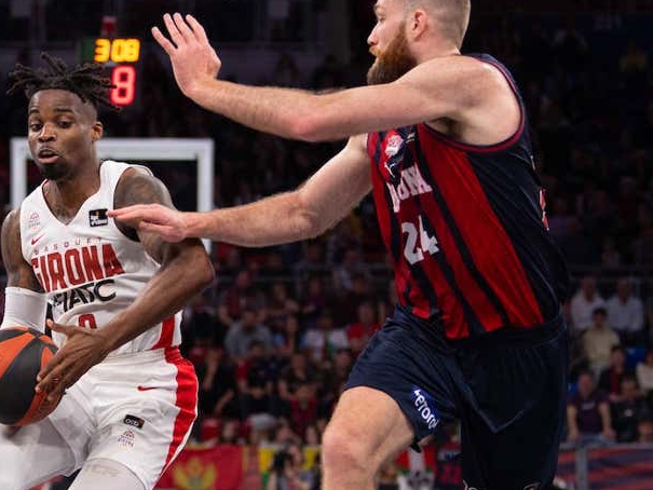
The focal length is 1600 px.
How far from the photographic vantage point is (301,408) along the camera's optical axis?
57.0ft

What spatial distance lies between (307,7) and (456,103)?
19.8m

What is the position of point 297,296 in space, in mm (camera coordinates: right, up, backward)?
(-363, -639, -19927)

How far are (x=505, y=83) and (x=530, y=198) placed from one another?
424mm

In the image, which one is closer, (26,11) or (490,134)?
(490,134)

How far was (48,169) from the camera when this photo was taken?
666 centimetres

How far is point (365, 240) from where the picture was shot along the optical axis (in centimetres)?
2191

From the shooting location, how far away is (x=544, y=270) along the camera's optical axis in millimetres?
5838

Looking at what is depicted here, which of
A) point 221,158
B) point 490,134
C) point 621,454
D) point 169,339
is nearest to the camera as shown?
point 490,134

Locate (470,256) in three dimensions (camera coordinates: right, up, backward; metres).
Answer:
(0.51, -0.04, -5.72)

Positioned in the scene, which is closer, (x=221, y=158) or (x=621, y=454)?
(x=621, y=454)

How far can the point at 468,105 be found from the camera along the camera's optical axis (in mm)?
5568

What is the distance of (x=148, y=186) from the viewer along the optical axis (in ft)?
22.1

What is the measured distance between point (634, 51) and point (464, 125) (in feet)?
69.8

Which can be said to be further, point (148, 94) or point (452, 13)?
point (148, 94)

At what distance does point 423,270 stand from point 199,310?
13406mm

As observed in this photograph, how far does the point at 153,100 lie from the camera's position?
75.0 ft

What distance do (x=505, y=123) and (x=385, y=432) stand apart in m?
1.16

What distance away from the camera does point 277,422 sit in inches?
677

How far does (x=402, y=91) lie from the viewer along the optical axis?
17.5ft

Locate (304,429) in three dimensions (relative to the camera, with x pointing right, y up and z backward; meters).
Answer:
(-0.23, -2.00, -17.32)

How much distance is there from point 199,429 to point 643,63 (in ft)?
38.9

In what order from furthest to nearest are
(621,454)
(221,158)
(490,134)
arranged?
(221,158), (621,454), (490,134)
